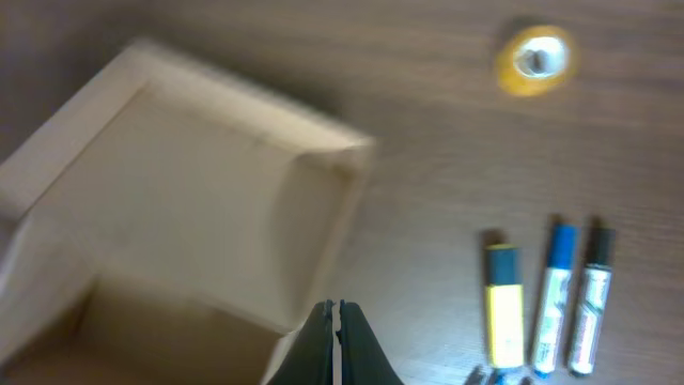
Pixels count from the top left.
Operator: 10 centimetres of clearance, enough for the tape roll? True or false?
Robot: True
Operator: Depth estimate for the blue marker at (559, 267), please. Report lengths in cm.
Robot: 30.6
Operator: What is the distance between the camera and the tape roll (cm)?
Robot: 31.0
